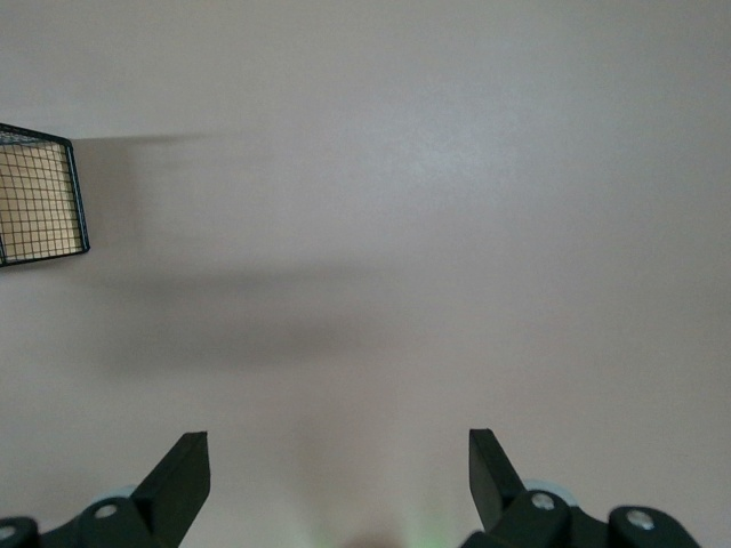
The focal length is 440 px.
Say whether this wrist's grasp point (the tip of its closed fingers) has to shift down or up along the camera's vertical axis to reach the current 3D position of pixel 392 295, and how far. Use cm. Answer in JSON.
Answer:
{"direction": "up", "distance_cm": 3.2}

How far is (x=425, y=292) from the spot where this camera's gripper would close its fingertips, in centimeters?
47.6

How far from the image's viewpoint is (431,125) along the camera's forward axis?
591mm

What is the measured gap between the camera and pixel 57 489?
69.3 cm

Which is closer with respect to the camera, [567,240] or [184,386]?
[567,240]

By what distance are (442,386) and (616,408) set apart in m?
0.26

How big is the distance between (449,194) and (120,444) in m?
0.62

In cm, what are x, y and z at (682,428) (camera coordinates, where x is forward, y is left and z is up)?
(65.8, -47.2, -23.0)

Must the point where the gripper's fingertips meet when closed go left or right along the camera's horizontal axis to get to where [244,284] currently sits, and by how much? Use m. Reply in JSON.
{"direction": "left", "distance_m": 0.166}

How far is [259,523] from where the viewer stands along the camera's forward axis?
699 millimetres

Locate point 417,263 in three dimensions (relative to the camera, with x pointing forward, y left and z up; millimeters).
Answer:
(623, -69, 18)

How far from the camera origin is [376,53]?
577 millimetres

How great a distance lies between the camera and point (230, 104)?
0.59m

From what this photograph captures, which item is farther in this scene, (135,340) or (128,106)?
(135,340)

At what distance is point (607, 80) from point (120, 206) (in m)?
0.68

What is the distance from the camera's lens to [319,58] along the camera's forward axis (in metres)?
0.58

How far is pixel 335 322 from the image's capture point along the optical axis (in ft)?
2.10

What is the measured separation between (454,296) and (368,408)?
21.1 centimetres

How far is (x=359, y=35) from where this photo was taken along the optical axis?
1.881 ft

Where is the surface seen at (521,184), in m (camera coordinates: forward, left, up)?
(0.601, -0.209, 0.125)

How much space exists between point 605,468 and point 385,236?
0.49 meters

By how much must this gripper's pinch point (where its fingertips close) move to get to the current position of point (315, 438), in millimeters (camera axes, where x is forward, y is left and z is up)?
(508, 69, -189)

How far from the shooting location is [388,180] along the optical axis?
604 millimetres

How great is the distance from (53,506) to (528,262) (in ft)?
2.71
